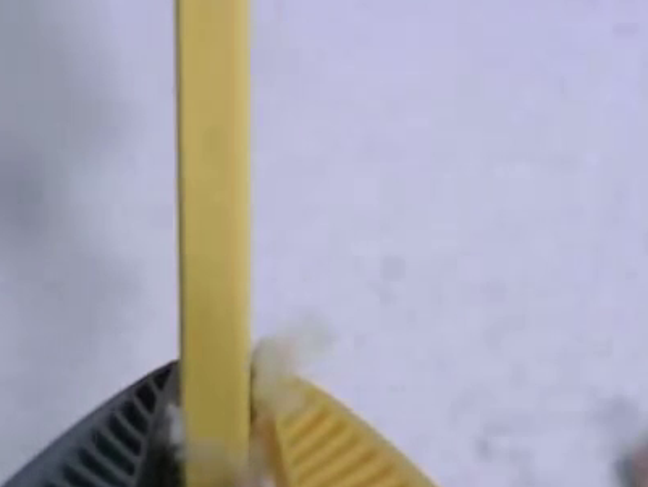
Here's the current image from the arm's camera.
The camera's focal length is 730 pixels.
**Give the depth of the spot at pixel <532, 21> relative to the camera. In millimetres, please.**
The depth is 179 millimetres.

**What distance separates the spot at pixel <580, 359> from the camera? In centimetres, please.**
It's 19.8 centimetres away.

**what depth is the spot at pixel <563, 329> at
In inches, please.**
Depth: 7.7 inches.

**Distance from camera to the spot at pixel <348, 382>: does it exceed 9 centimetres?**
Yes.

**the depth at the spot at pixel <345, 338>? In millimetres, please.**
Its depth is about 188 millimetres.

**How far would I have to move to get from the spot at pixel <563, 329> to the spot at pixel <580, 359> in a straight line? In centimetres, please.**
My estimate is 1.0 centimetres.

